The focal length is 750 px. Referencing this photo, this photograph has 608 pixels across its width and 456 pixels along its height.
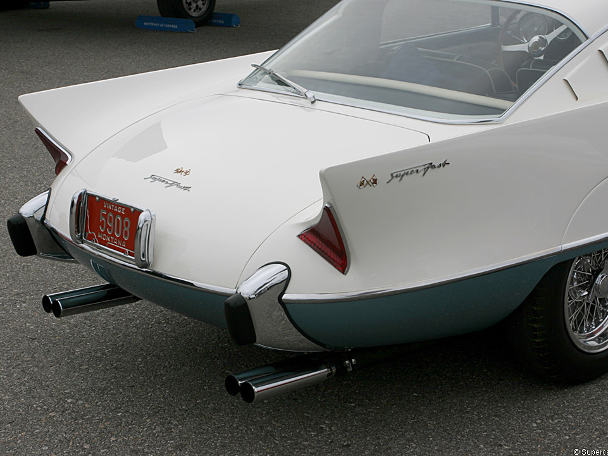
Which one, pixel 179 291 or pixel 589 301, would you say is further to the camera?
pixel 589 301

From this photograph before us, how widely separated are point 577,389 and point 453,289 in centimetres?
89

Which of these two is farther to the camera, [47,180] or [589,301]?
[47,180]

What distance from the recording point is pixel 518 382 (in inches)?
112

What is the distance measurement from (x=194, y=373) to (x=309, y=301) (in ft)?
3.20

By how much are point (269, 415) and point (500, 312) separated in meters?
0.89

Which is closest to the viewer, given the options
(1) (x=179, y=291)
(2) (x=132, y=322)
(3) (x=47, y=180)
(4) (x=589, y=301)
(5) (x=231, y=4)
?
(1) (x=179, y=291)

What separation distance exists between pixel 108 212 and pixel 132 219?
0.44 ft

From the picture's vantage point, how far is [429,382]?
287cm

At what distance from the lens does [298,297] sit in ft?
7.13

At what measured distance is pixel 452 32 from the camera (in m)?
3.13

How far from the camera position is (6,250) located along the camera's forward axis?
409cm

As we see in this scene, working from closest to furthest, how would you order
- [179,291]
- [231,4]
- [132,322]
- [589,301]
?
[179,291] → [589,301] → [132,322] → [231,4]

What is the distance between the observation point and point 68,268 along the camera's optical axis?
12.8 ft

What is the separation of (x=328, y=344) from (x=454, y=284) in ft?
1.40

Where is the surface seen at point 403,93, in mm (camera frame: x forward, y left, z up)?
(2860, -377, 509)

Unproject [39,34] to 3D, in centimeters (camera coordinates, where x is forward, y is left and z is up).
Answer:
(1092, 383, 280)

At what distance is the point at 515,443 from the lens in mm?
2504

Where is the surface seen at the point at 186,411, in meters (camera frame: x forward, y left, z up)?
(2.71, 0.42, -0.66)

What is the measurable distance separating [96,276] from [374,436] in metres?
1.86

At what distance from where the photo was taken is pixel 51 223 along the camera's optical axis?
2.79 metres

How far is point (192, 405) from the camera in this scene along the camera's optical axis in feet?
9.02
